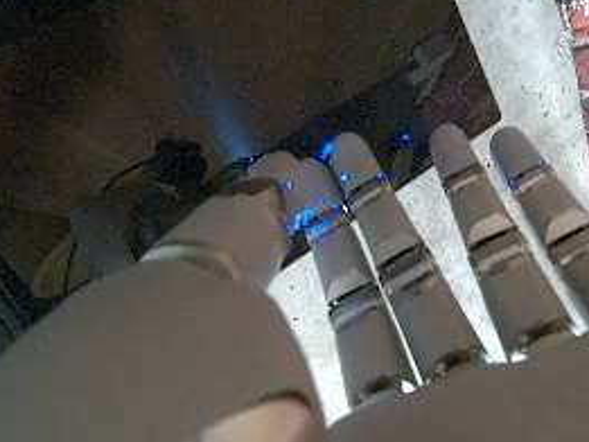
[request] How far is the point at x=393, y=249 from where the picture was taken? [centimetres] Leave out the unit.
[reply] 13.2
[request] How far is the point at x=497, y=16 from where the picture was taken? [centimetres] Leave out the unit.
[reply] 71.4
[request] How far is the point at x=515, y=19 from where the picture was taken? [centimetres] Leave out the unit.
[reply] 72.4
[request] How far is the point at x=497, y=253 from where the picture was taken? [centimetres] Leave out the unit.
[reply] 12.1
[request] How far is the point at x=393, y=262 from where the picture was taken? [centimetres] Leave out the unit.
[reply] 13.1
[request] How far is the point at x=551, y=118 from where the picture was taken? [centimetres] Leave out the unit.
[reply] 79.2
